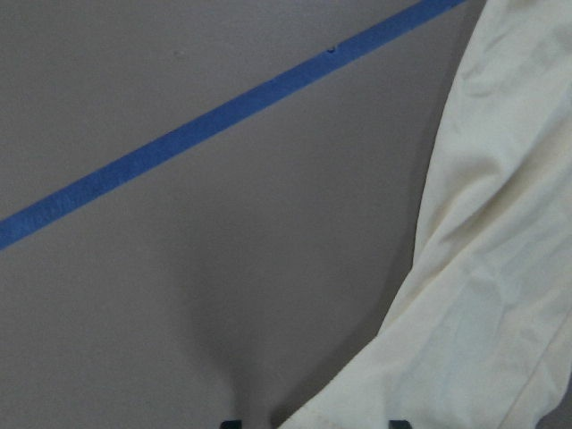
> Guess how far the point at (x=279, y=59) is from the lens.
18.0 centimeters
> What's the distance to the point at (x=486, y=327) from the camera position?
17.0 centimeters
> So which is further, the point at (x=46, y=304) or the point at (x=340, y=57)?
the point at (x=340, y=57)
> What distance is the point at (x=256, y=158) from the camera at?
17.3 centimeters
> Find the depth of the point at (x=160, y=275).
16.2 centimeters
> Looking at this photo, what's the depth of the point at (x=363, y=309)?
17.1 centimeters
